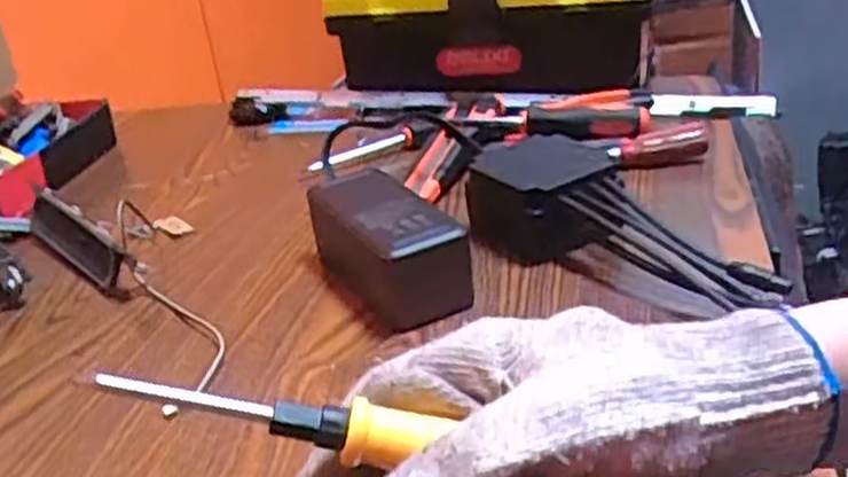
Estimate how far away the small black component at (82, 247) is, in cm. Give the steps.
Endpoints: (33, 206), (119, 273)
Actual span: about 7.7 cm
Span in pixels = sqrt((119 - 33)^2 + (273 - 206)^2) = 109 px
Focal length: about 890 px
Distance from the camera = focal length * actual span / span in pixels = 890 * 7.7 / 109 = 62.9 cm
